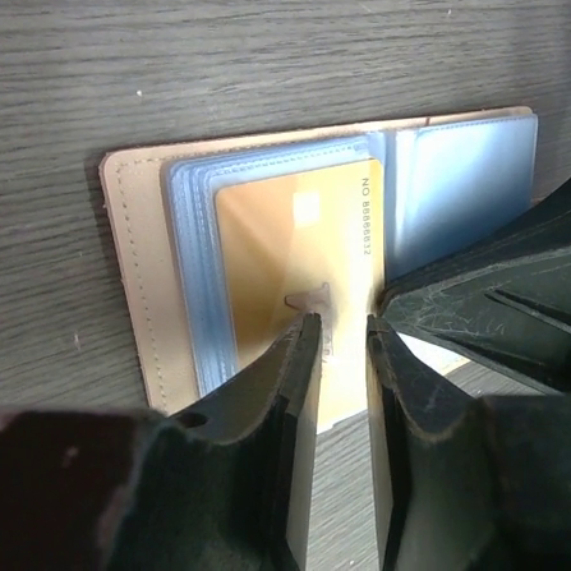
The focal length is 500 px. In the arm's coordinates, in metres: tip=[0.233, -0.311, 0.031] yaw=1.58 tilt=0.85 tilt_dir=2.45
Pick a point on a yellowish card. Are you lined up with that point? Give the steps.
Yellowish card: pixel (300, 233)
Going straight down, the gripper lands at: (320, 318)
Offset right in the image ≈ -0.007 m
Offset up in the image ≈ 0.028 m
Image right, in the arm's axes = (cos(yaw), sin(yaw)) = (cos(1.58), sin(1.58)) = (-0.009, 1.000)
Image up, in the arm's axes = (-sin(yaw), cos(yaw)) = (-1.000, -0.009)
Move = offset right * image right + offset up * image up = -0.007 * (-0.009, 1.000) + 0.028 * (-1.000, -0.009) = (-0.028, -0.007) m
New position = tip + move = (0.233, -0.311) + (-0.028, -0.007) = (0.205, -0.318) m
Length of the move = sqrt((-0.028)^2 + (-0.007)^2) = 0.029 m
Lined up (within 0.02 m)? 0.029 >= 0.02, so no
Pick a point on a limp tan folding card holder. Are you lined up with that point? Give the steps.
Limp tan folding card holder: pixel (129, 171)
Going straight down, the gripper lands at: (320, 318)
Offset right in the image ≈ -0.051 m
Offset up in the image ≈ 0.047 m
Image right, in the arm's axes = (cos(yaw), sin(yaw)) = (cos(1.58), sin(1.58)) = (-0.009, 1.000)
Image up, in the arm's axes = (-sin(yaw), cos(yaw)) = (-1.000, -0.009)
Move = offset right * image right + offset up * image up = -0.051 * (-0.009, 1.000) + 0.047 * (-1.000, -0.009) = (-0.047, -0.051) m
New position = tip + move = (0.233, -0.311) + (-0.047, -0.051) = (0.186, -0.362) m
Length of the move = sqrt((-0.047)^2 + (-0.051)^2) = 0.069 m
Lined up (within 0.02 m)? 0.069 >= 0.02, so no
